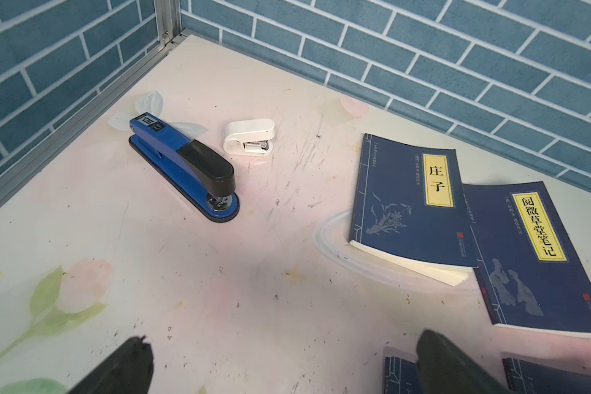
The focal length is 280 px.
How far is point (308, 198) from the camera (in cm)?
35.0
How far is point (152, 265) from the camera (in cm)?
26.9
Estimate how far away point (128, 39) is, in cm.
46.1
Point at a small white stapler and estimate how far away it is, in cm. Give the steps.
Location: (249, 134)
Endpoints: (224, 137), (273, 137)
Size in pixels = 273 - 224 = 49 px
Physical size ≈ 6.0 cm
Depth = focal length · physical size / size in pixels = 280 · 6.0 / 49 = 34.3 cm
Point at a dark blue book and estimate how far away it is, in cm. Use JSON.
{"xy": [530, 273], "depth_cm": 33.8}
